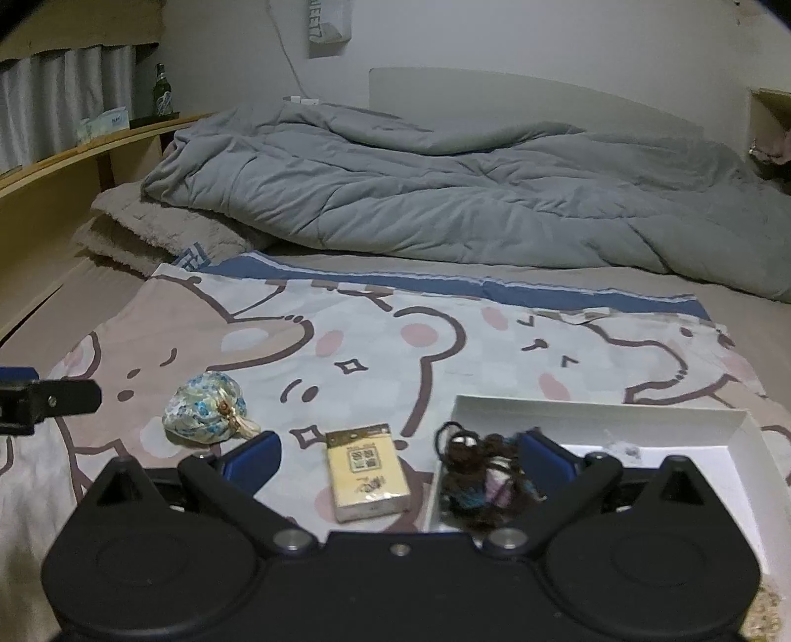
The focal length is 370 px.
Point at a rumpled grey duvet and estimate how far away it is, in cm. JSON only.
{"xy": [445, 198], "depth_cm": 66.2}
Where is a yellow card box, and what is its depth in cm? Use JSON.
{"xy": [366, 472], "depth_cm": 25.8}
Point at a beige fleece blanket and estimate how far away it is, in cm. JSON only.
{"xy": [149, 232], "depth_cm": 57.8}
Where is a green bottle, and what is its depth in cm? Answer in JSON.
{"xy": [161, 92], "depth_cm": 86.6}
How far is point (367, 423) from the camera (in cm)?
32.9
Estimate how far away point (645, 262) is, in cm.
61.8
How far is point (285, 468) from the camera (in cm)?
28.5
